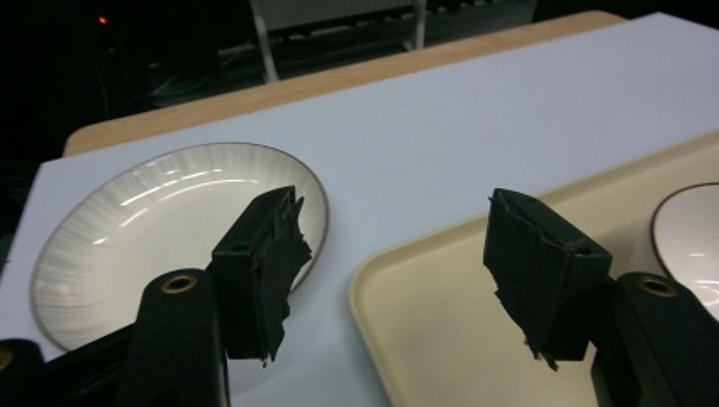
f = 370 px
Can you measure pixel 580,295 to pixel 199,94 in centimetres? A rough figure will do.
188 centimetres.
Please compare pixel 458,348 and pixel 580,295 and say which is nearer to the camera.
Pixel 580,295.
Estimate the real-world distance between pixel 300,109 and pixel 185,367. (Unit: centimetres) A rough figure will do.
36 centimetres.
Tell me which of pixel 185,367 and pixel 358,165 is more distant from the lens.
Pixel 358,165.
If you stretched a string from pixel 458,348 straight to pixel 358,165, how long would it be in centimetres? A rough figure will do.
17 centimetres.
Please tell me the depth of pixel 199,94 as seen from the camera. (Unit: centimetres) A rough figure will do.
169 centimetres.
